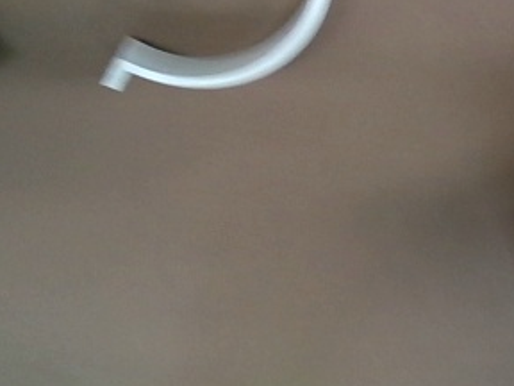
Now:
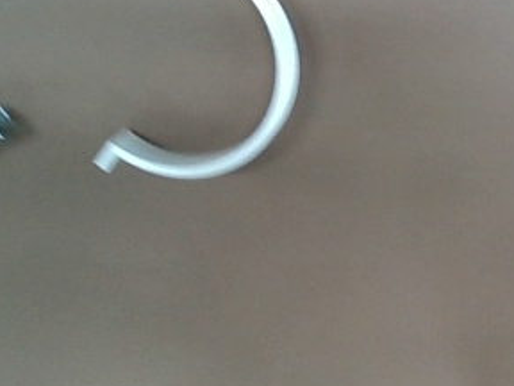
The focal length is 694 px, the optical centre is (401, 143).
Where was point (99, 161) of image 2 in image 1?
[107, 81]
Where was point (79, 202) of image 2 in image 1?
[86, 126]
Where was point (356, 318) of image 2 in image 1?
[411, 205]
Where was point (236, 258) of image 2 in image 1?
[277, 162]
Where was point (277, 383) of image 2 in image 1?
[331, 277]
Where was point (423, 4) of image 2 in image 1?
out of view
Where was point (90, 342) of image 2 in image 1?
[122, 267]
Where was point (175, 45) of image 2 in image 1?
out of view
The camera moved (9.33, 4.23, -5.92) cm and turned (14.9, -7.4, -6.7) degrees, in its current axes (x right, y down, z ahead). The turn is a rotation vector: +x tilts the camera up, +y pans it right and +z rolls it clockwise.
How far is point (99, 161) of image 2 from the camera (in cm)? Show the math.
Same point in image 1: (107, 81)
Lens distortion: small
Corrected for the turn = (107, 81) rotated by (-14.9, 7.4, 6.7) degrees = (205, 234)
Disparity in x = 205 - 99 = 106 px
Pixels from centre = 205 - 401 = -196 px
Depth = (focal length * move right - pixels from centre * move ahead) / disparity = (694 * 9.33 - (-196) * (-5.92)) / 106 = (6475.02 - 1160.32) / 106 = 5314.7 / 106 = 50.1 cm
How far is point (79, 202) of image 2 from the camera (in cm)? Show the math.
Same point in image 1: (86, 126)
Lens distortion: small
Corrected for the turn = (86, 126) rotated by (-14.9, 7.4, 6.7) degrees = (177, 275)
Disparity in x = 177 - 79 = 98 px
Pixels from centre = 177 - 401 = -224 px
Depth = (focal length * move right - pixels from centre * move ahead) / disparity = (694 * 9.33 - (-224) * (-5.92)) / 98 = (6475.02 - 1326.08) / 98 = 5148.94 / 98 = 52.5 cm
